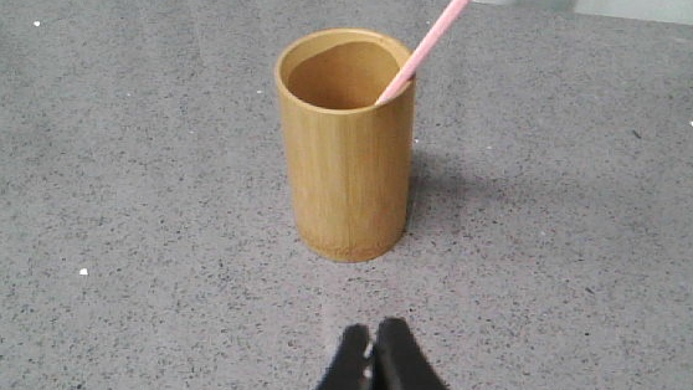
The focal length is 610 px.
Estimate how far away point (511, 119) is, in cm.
51.9
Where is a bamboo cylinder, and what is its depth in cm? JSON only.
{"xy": [347, 144], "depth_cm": 32.9}
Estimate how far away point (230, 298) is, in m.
0.389
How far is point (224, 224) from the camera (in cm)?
43.3
